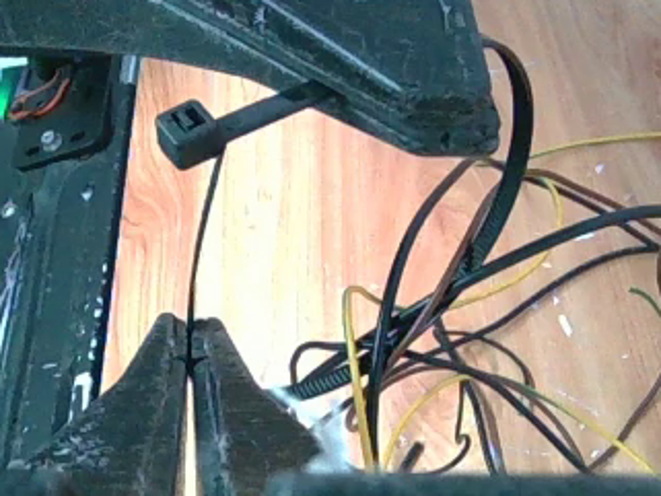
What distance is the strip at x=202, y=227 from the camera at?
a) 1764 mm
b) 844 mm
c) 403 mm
c) 403 mm
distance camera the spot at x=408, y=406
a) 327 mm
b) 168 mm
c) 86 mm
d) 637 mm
a) 327 mm
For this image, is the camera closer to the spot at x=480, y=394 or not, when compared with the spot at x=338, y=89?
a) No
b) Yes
a) No
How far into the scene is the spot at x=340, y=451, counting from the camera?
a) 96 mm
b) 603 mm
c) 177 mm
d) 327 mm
d) 327 mm
